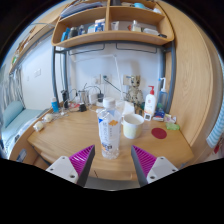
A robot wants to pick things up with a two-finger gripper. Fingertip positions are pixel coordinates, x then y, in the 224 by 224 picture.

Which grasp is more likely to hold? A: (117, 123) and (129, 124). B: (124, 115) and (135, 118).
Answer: A

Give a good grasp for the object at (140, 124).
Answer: [[122, 129], [144, 128]]

